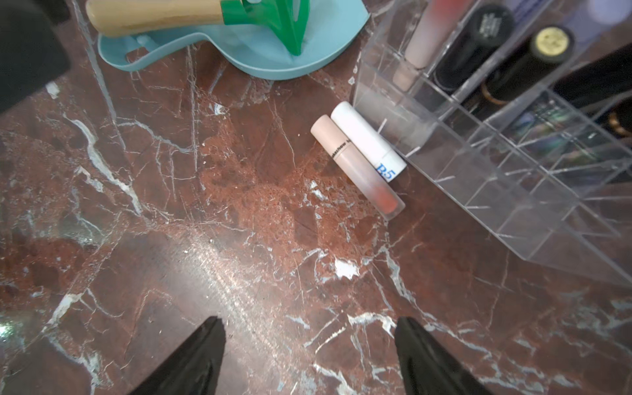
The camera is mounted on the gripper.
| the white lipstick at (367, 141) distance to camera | 17 centimetres |
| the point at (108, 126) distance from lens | 21 centimetres |
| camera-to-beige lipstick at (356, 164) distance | 17 centimetres |
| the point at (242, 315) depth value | 19 centimetres |
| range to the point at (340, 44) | 19 centimetres |
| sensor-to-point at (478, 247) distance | 17 centimetres |
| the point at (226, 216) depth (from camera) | 20 centimetres |
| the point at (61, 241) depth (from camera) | 22 centimetres |
